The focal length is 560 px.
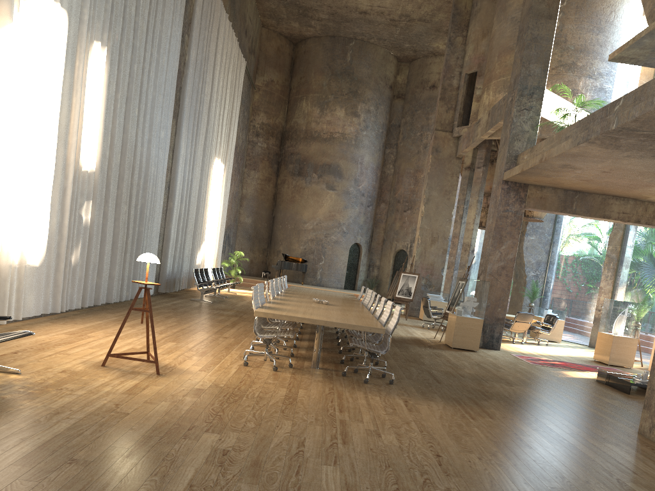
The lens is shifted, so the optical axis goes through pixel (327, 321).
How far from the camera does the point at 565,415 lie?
6971 millimetres

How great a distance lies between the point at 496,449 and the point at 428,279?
1514 centimetres

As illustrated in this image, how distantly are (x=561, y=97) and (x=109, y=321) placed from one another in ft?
39.2

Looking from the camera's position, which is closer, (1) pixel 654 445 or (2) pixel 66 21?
(1) pixel 654 445

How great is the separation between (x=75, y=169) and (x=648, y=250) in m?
31.6

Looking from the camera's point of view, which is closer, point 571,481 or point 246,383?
point 571,481

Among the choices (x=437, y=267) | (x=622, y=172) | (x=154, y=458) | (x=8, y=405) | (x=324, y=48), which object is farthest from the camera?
(x=324, y=48)

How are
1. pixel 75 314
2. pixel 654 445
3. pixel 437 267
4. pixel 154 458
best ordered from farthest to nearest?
pixel 437 267 → pixel 75 314 → pixel 654 445 → pixel 154 458

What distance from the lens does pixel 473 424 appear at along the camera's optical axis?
588 centimetres

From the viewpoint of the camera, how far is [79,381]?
539 centimetres

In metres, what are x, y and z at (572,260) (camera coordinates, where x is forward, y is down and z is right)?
(34.26, -3.72, 14.95)

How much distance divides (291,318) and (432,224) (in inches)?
549

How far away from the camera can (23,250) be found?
762 cm

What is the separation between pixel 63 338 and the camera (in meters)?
7.34

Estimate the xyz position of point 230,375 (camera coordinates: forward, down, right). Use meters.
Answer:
(6.55, 0.63, -1.13)

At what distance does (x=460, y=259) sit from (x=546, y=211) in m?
6.21

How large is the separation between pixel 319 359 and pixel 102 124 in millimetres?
5680

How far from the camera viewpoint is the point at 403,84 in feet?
89.6

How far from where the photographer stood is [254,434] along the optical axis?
4540 mm

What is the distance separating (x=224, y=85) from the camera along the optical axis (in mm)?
18700

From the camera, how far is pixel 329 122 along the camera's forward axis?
25583 millimetres

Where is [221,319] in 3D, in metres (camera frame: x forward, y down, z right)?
(11.65, -0.04, -2.19)

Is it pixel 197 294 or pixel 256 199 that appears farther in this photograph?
pixel 256 199
